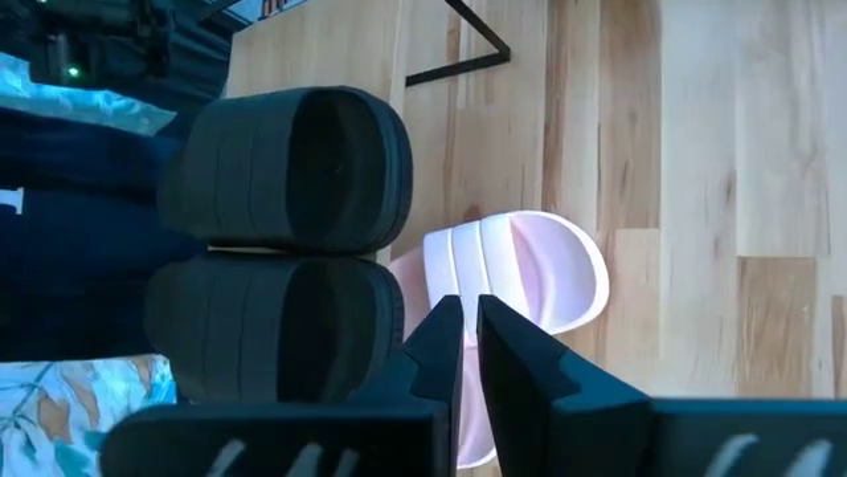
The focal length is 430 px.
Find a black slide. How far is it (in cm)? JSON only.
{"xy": [286, 179], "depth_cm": 22.7}
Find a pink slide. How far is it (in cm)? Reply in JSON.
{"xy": [516, 256], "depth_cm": 31.9}
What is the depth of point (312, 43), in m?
0.309
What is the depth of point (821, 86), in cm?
25.9
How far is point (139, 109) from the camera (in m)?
1.970
